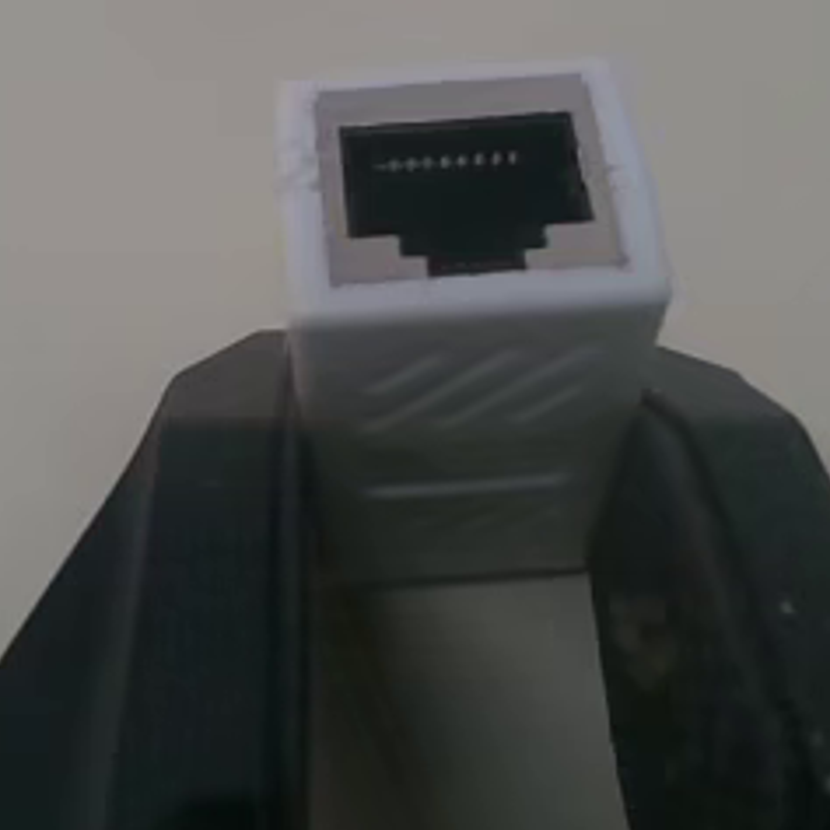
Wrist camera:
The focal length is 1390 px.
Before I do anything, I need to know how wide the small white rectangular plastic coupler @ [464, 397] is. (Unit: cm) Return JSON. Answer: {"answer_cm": 2.0}
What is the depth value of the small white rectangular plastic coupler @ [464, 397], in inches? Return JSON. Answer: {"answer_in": 3.1}
